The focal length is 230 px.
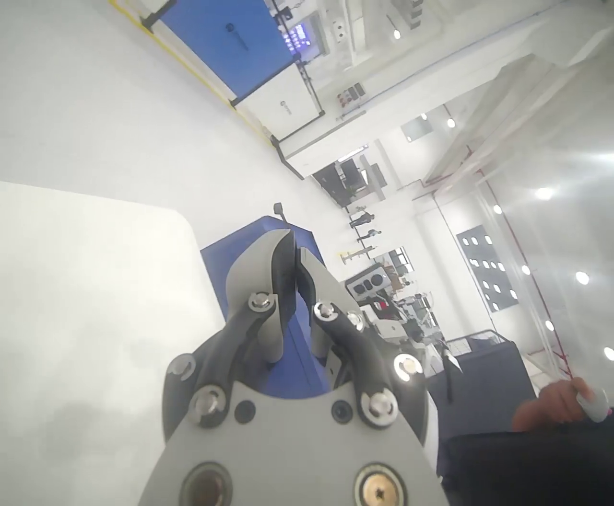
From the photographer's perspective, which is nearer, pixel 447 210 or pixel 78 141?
pixel 78 141

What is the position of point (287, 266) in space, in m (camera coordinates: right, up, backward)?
(-0.006, -0.007, -0.119)

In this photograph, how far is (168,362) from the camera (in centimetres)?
37.8

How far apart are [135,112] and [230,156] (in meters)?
1.126

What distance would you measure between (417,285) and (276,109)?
5.439 metres

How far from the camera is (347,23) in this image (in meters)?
3.696

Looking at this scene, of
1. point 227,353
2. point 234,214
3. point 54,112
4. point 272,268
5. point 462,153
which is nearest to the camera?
point 227,353

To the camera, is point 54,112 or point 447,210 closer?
point 54,112

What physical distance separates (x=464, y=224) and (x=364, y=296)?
280.81 inches

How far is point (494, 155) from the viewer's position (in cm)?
495.9

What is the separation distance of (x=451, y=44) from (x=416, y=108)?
3.345 feet

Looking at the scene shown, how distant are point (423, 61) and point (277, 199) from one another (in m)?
3.326

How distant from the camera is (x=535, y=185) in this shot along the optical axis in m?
4.188

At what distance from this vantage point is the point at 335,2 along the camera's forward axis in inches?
135.76

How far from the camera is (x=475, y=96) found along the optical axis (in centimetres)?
423.4

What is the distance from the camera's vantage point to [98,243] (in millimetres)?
350

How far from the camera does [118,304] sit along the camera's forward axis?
0.344 meters

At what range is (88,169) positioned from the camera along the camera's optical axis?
3.479ft

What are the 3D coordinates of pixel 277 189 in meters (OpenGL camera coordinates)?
(-0.332, 0.980, -3.567)

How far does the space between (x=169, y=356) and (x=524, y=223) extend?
22.350 feet

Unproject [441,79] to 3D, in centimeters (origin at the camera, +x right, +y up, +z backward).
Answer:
(234.5, 283.4, -356.1)

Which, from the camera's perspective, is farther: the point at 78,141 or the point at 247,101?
the point at 247,101

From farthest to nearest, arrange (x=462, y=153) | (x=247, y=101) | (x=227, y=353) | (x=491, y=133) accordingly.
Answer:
(x=462, y=153), (x=491, y=133), (x=247, y=101), (x=227, y=353)
